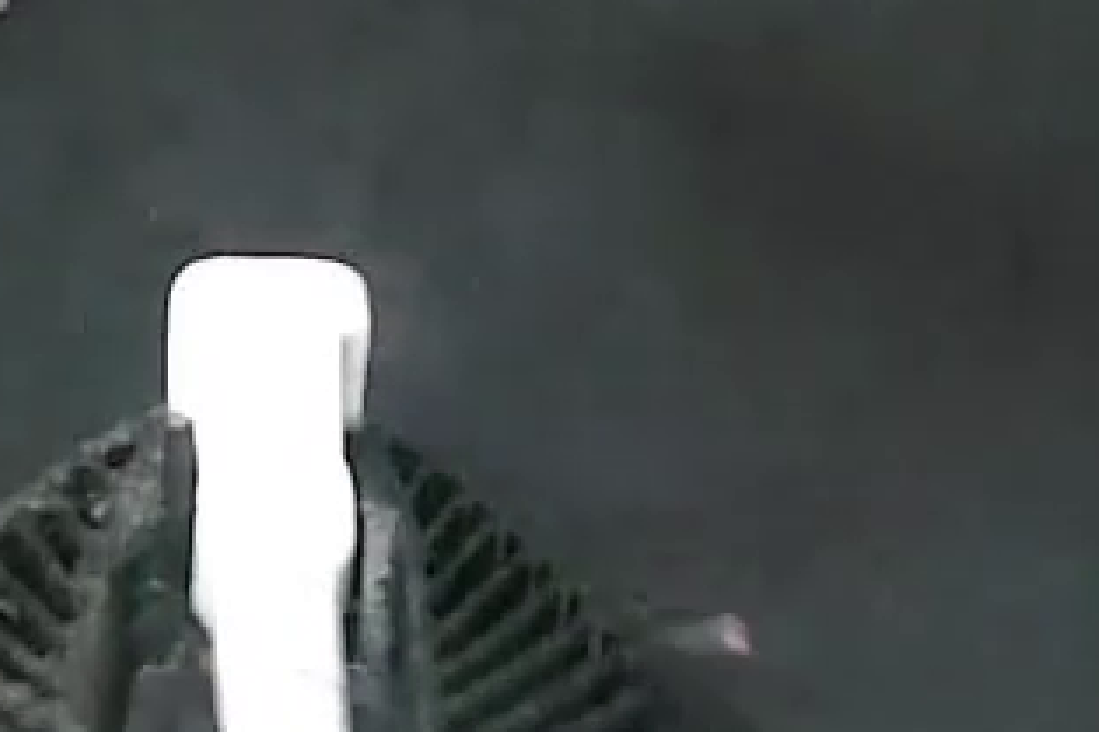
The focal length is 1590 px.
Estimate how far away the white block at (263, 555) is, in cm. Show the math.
True size ≈ 1.3 cm
Opposite edges: (194, 555), (355, 555)
Apparent size = 355 − 194 = 161 px
Depth = focal length × true size ÷ apparent size = 1590 × 1.3 ÷ 161 = 12.8 cm
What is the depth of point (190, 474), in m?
0.126
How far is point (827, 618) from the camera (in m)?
0.214
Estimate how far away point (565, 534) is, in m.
0.211
